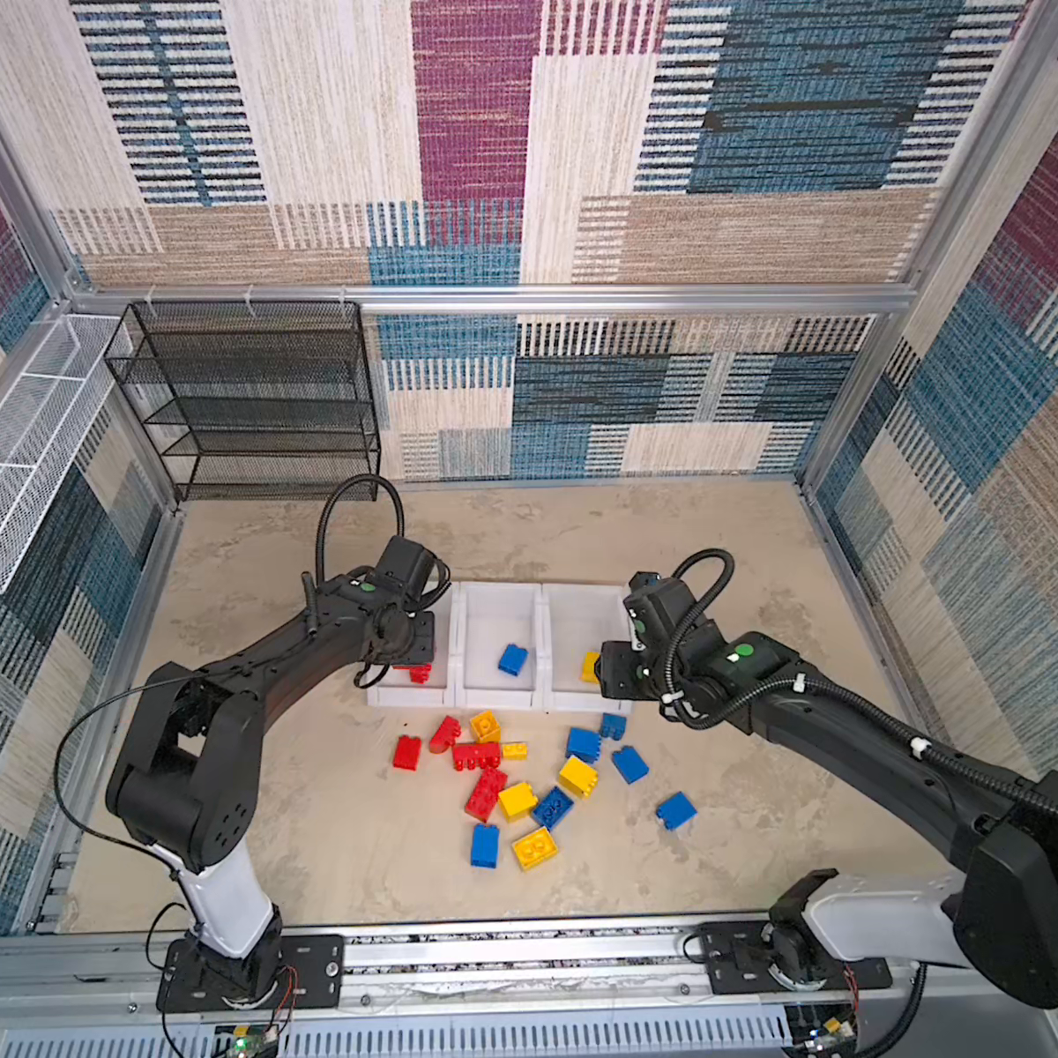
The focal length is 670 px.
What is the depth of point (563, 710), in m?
0.928
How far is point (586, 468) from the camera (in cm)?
125.9
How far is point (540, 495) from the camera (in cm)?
121.4
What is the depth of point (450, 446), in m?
1.206
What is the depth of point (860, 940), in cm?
59.9
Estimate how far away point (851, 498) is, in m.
1.150
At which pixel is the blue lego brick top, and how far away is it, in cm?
(612, 726), 90.7 cm
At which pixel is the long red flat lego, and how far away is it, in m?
(488, 754), 0.880 m
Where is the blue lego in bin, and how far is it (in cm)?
(513, 658), 99.7 cm
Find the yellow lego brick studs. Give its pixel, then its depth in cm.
(487, 729), 89.4 cm
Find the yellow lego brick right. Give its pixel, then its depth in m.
(577, 774), 0.866 m
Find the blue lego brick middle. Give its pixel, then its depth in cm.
(630, 767), 89.3 cm
